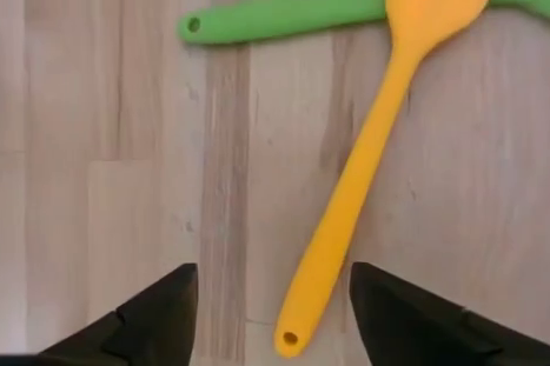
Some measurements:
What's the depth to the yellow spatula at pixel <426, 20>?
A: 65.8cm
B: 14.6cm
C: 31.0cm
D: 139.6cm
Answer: B
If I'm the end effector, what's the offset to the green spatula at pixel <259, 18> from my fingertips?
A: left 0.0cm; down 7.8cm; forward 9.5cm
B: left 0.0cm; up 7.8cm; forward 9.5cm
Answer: B
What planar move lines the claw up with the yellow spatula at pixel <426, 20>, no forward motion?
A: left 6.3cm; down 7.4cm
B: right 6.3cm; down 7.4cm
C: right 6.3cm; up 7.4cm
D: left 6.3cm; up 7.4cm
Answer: C
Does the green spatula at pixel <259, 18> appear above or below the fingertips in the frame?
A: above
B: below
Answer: A
